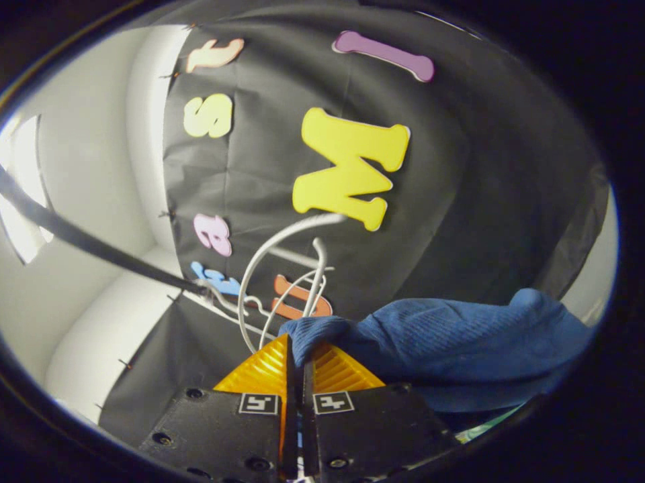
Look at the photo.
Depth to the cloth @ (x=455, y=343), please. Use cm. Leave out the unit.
11
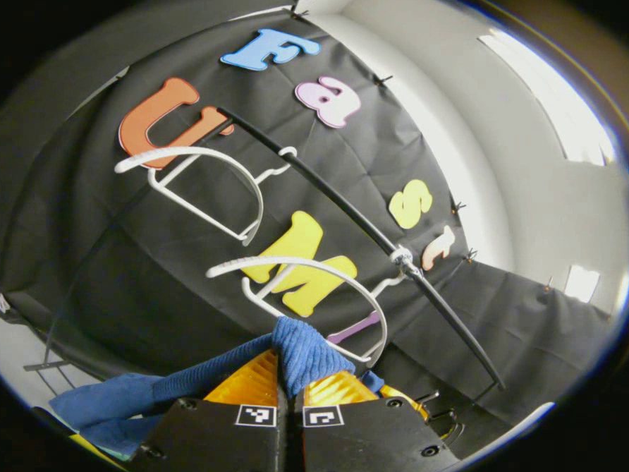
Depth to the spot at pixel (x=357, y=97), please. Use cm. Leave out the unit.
65
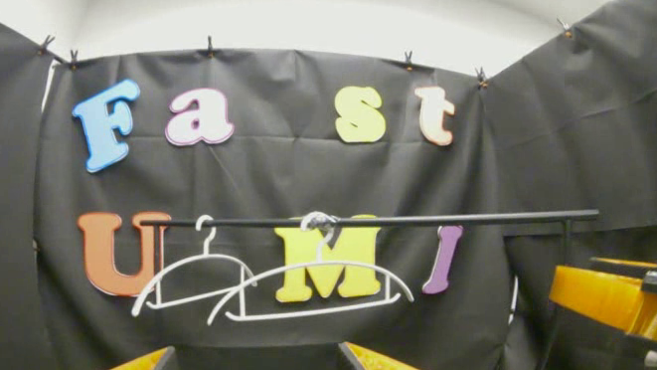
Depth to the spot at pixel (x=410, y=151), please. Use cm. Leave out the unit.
94
